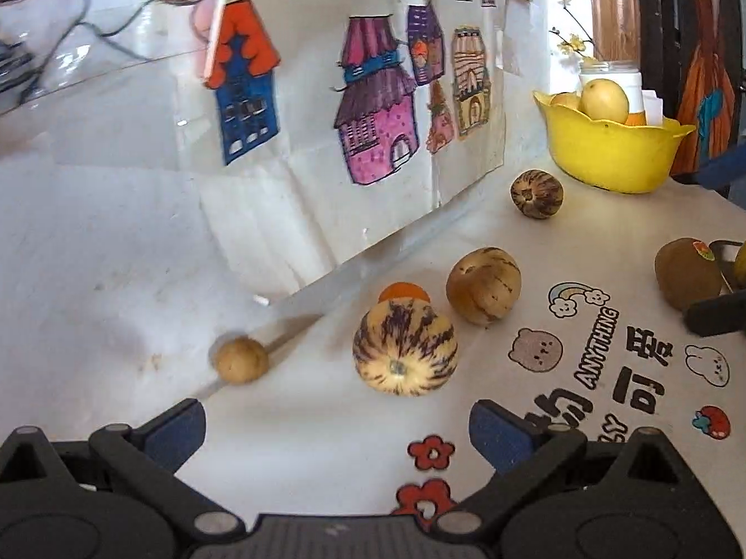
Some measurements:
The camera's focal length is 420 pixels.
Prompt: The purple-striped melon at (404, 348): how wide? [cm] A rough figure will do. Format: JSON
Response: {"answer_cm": 5}

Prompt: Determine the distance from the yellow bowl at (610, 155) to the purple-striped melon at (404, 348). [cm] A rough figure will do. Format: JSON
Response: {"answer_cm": 38}

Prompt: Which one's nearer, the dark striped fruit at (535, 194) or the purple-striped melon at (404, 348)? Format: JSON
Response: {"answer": "purple-striped melon"}

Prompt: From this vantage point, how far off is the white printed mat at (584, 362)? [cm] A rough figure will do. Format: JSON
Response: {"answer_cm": 21}

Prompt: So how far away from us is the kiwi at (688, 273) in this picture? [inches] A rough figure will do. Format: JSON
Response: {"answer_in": 9}

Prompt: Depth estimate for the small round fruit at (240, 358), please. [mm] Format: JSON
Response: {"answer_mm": 213}

